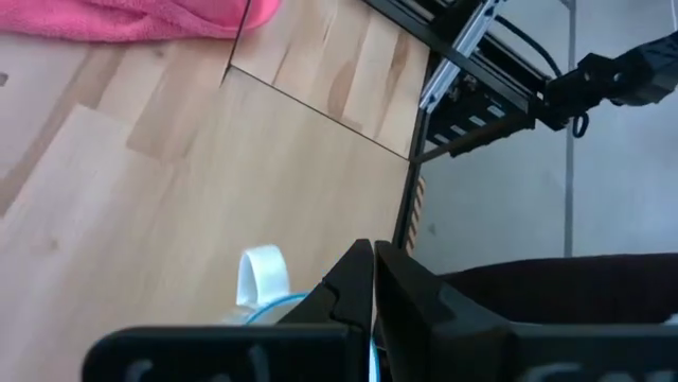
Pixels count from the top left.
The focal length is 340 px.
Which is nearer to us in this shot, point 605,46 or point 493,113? point 493,113
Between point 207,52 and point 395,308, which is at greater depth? point 207,52
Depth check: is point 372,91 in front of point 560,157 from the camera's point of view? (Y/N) Y
